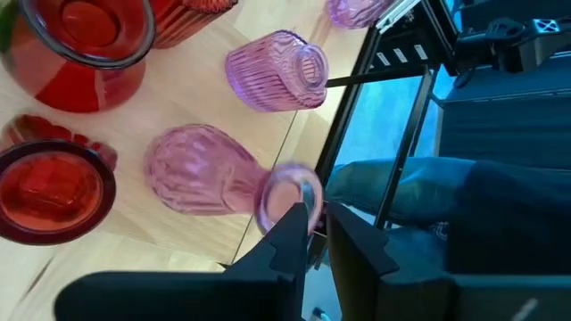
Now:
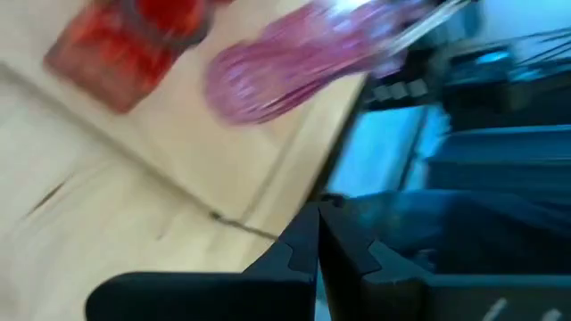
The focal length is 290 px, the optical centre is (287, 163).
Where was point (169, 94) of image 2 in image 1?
[131, 165]
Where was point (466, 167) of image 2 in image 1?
[483, 106]
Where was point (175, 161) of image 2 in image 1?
[151, 228]
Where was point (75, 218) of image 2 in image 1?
hidden
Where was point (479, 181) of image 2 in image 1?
[497, 120]
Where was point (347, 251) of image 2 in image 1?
on the gripper
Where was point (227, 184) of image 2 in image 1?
[209, 232]
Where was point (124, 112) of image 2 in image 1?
hidden
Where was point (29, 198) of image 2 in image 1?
[19, 286]
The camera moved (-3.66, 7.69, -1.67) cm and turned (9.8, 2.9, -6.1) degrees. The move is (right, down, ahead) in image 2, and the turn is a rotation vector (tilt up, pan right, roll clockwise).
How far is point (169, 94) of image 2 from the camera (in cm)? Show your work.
Match in image 1: (131, 165)
Lens distortion: small
With the camera's turn undone = (131, 165) rotated by (-9.8, -2.9, 6.1) degrees = (108, 198)
Disparity in y = 198 − 94 = 104 px
Pixels from centre = 198 − 163 = 35 px
Depth = (focal length × move down − pixels from centre × move ahead) ÷ disparity = (290 × 7.69 − 35 × (-1.67)) ÷ 104 = (2230.1 − (-58.45)) ÷ 104 = 2288.55 ÷ 104 = 22.0 cm
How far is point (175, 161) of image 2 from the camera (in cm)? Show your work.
Match in image 1: (151, 228)
Lens distortion: small
With the camera's turn undone = (151, 228) rotated by (-9.8, -2.9, 6.1) degrees = (115, 268)
Disparity in y = 268 − 161 = 107 px
Pixels from centre = 268 − 163 = 105 px
Depth = (focal length × move down − pixels from centre × move ahead) ÷ disparity = (290 × 7.69 − 105 × (-1.67)) ÷ 107 = (2230.1 − (-175.35)) ÷ 107 = 2405.45 ÷ 107 = 22.5 cm
